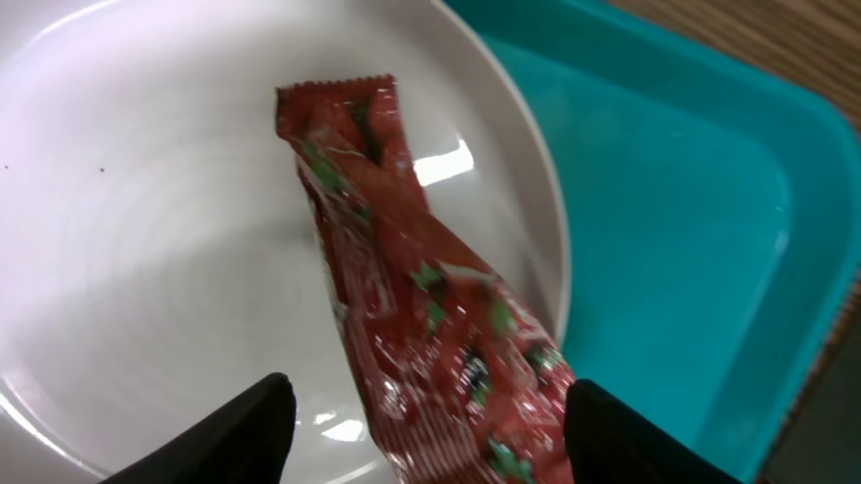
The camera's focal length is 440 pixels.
### sideways offset the white plate at column 166, row 303 vs gripper
A rough figure will do.
Centering the tool tip on the white plate at column 166, row 303 calls for a sideways translation of 8 centimeters left.

### Along the line the hand is pointing, how far ahead of the fingertips does the white plate at column 166, row 303 lie? A rough figure will do.
Along the tool axis, the white plate at column 166, row 303 sits beyond the tool tip by 4 centimeters.

